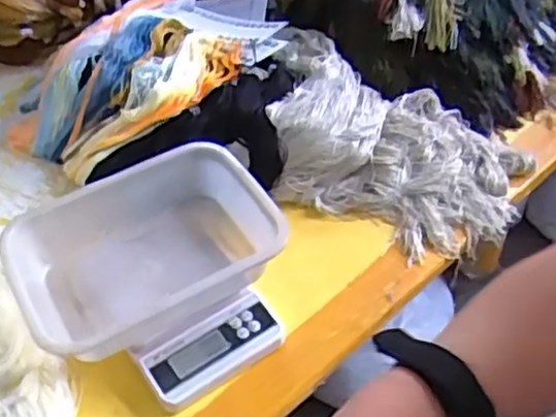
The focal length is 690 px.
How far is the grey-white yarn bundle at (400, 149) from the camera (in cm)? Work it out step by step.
Endpoints: (270, 105), (517, 217)
Physical size ≈ 35.0 cm
Size in the image = √((517 − 270)² + (217 − 105)²) = 271 px
Distance = focal length × physical size ÷ size in the image = 690 × 35.0 ÷ 271 = 89.1 cm
